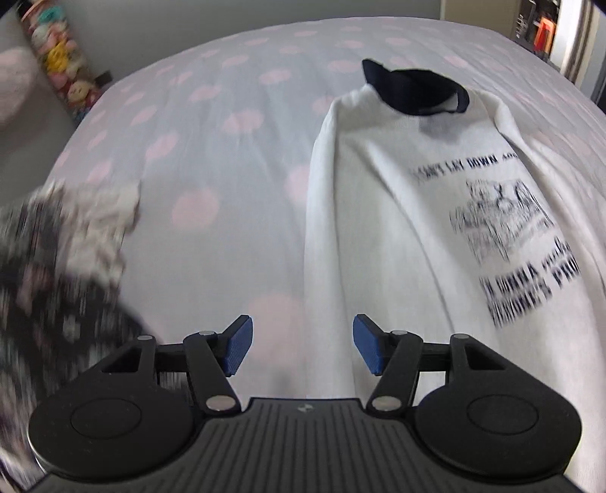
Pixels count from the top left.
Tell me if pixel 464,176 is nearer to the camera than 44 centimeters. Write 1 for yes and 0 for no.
1
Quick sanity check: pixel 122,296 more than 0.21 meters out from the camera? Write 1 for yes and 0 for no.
1
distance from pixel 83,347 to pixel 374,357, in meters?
0.250
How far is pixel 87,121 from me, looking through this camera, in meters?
0.634
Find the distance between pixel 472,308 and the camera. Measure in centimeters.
19.4
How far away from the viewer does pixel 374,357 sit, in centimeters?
9.8
